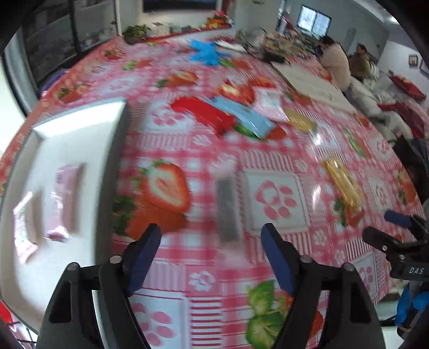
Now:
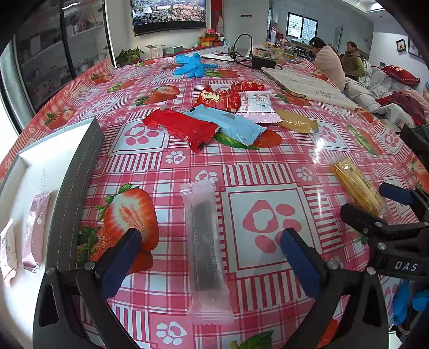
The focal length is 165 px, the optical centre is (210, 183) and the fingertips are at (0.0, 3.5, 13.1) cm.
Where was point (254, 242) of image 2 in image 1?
[263, 211]
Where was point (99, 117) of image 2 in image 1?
[120, 95]
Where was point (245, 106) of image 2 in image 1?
[258, 102]
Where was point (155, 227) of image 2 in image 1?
[187, 195]
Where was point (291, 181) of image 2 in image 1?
[290, 170]
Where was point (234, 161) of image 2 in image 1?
[249, 148]
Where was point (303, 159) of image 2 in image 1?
[301, 154]
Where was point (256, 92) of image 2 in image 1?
[268, 89]
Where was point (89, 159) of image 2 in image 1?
[122, 136]
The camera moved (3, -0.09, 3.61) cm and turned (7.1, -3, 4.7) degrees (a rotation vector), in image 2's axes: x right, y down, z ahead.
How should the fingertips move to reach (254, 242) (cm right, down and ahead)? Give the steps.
Match in image 1: (263, 211)
Lens distortion: small
Without the rotation = (263, 211) rotated by (-7.1, 3, -4.7) degrees = (277, 228)
Shift in x = 277 - 254 = 23 px
Pixels from centre = 277 - 210 = 67 px
Depth = (focal length × move right - pixels from centre × move ahead) / shift = (165 × 3 - 67 × 3.61) / 23 = (495 - 241.87) / 23 = 253.13 / 23 = 11.0 cm
Right of the camera ≈ 3.1 cm
Down from the camera ≈ 4.2 cm
From the fingertips = (right, down, depth) - fingertips = (3.1, 4.2, 11.0) - (0.0, 3.5, 13.1) = (3.1, 0.7, -2.1) cm
Between the fingers? maybe
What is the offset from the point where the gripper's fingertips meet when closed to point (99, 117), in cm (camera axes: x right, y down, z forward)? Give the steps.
Match in image 1: (120, 95)
Lens distortion: too large to triangulate
Depth ≈ 21.6 cm
Right of the camera ≈ -18.8 cm
Down from the camera ≈ -11.1 cm
From the fingertips = (right, down, depth) - fingertips = (-18.8, -11.1, 21.6) - (0.0, 3.5, 13.1) = (-18.8, -14.6, 8.5) cm
Between the fingers? no
